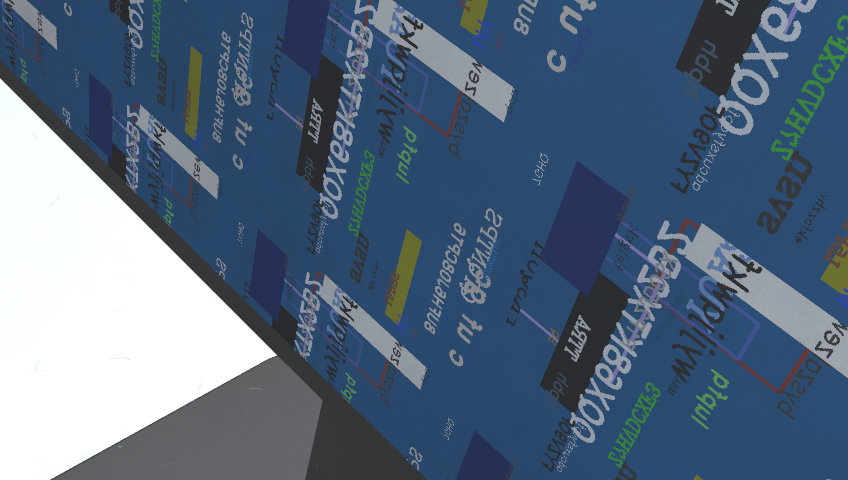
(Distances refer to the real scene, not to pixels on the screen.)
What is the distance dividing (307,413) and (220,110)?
0.193 meters

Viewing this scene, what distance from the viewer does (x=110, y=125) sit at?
0.391m

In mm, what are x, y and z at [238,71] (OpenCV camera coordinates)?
(-55, -50, 320)

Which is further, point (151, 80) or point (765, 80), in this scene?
point (151, 80)

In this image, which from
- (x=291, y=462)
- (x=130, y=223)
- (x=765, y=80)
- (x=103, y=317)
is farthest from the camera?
(x=130, y=223)

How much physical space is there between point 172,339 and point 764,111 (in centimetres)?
37.1

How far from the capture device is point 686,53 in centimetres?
20.8

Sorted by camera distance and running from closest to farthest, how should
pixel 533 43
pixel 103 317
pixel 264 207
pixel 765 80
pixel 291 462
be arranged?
pixel 765 80
pixel 533 43
pixel 264 207
pixel 291 462
pixel 103 317

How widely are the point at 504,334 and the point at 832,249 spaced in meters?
0.097

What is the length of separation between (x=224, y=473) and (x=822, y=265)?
1.021 feet

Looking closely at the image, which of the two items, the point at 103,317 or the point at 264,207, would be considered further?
the point at 103,317

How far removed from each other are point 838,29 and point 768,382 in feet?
0.251

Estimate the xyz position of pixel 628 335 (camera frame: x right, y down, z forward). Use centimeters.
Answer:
(4.7, 2.2, 24.7)

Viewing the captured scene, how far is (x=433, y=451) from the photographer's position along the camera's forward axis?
1.055 feet

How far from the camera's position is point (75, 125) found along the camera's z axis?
412mm

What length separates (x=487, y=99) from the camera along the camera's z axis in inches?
9.88

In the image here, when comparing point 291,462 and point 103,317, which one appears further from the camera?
point 103,317

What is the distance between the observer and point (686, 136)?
0.706ft

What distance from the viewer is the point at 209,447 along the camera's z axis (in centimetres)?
46.2

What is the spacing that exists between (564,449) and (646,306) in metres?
0.057

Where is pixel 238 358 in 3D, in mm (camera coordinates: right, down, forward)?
(-89, 57, 514)

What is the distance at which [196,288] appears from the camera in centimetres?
54.2

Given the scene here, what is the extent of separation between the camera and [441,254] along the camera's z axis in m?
0.284
